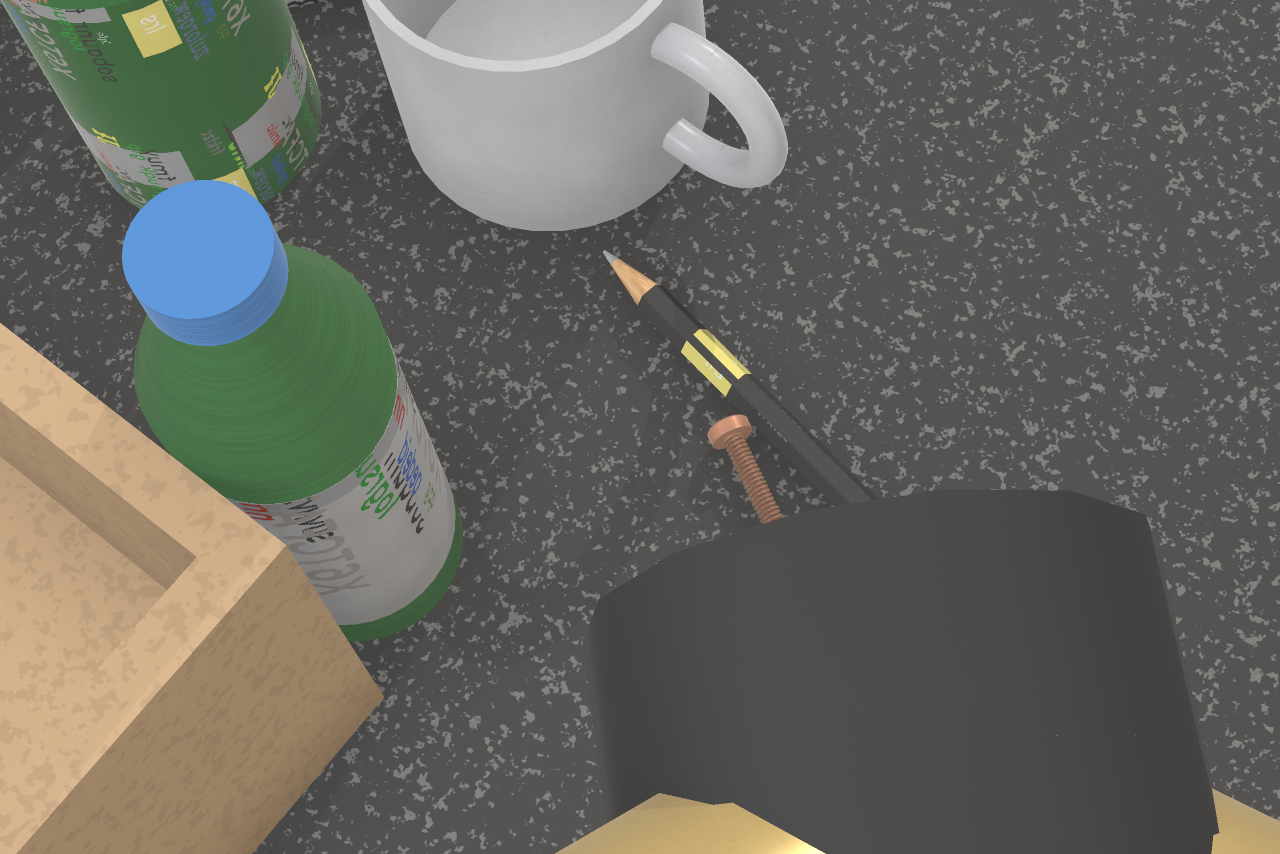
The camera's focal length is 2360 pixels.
Q1. Work out how far the mug at column 569, row 106 is from the camera's viewpoint.
A) 1807 millimeters
B) 1032 millimeters
C) 3165 millimeters
D) 589 millimeters
A1. D

Q2. I want to know how far the pencil at column 742, row 388 is from the bolt at column 744, row 463.
A) 77 millimeters
B) 21 millimeters
C) 50 millimeters
D) 32 millimeters
A2. B

Q3. distance from camera to the bolt at column 744, row 463?
A) 2377 millimeters
B) 1207 millimeters
C) 613 millimeters
A3. C

Q4. Depth-wise, the bottle at column 290, row 403 or the pencil at column 742, row 388: which comes first?
A) the bottle
B) the pencil
A4. A

Q5. What depth would a depth sensor at the camera report for the spot at pixel column 509, row 26?
A) 423 millimeters
B) 168 millimeters
C) 267 millimeters
D) 671 millimeters
A5. D

Q6. Pick the nearer of the spot at pixel column 668, row 66 and the spot at pixel column 253, row 674.
A) the spot at pixel column 253, row 674
B) the spot at pixel column 668, row 66
A6. A

Q7. what is distance of the spot at pixel column 739, row 322 to the camera
A) 636 millimeters
B) 323 millimeters
A7. A

Q8. Answer this for the image: the spot at pixel column 229, row 41 closer to the camera than the spot at pixel column 231, row 476?
A) No
B) Yes
A8. A

